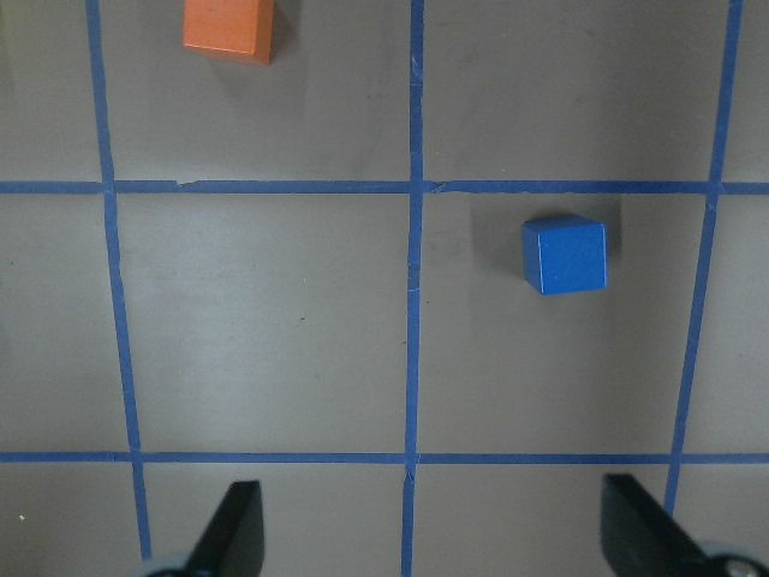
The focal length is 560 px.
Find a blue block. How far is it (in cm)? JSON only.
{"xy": [565, 249], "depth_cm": 40.9}
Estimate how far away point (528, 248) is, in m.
0.441
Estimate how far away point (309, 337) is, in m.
0.476
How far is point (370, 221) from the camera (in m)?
0.453
